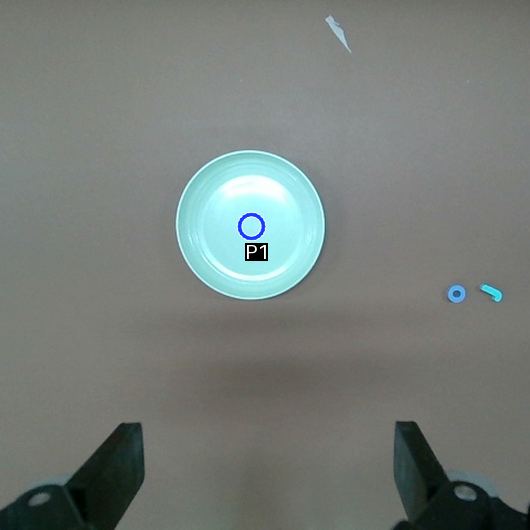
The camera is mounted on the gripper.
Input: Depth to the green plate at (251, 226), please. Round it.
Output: I'd say 59 cm.
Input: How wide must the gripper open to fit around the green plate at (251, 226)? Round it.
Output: I'd estimate 20 cm.
